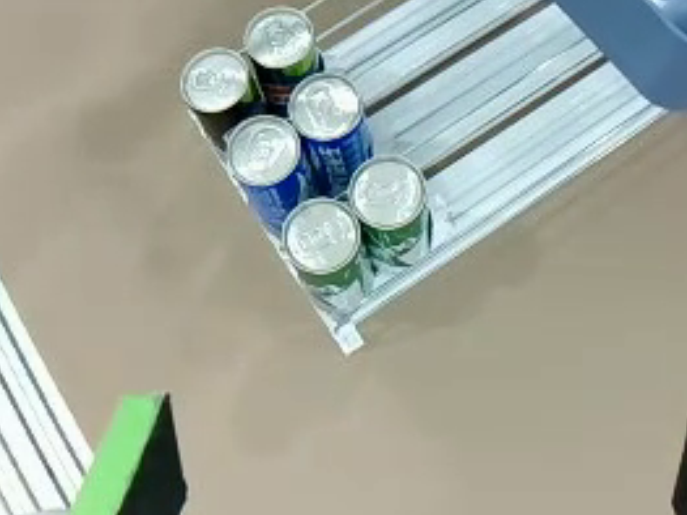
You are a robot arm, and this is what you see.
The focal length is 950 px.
Estimate the camera's range to pixel (x=453, y=458). Give it in metres. Round it.
Answer:
Close to 0.71 m.
In the actual world, pixel (x=257, y=223) is how far from the dispenser at pixel (x=497, y=74) (metres)? Round it.
Answer:
Roughly 0.24 m.
What is the depth value of the dispenser at pixel (x=497, y=74) (metres)? Round it.
Answer:
I'd say 0.78 m.
Distance of pixel (x=197, y=260) from the lens (metres)? Round it.
Answer:
Approximately 0.77 m.
what depth is pixel (x=656, y=409) at
Give it in metres. Round it.
Answer:
The camera is 0.70 m from pixel (x=656, y=409).
What distance is pixel (x=32, y=126) from the camera at (metres)? Round it.
Answer:
Estimated at 0.82 m.
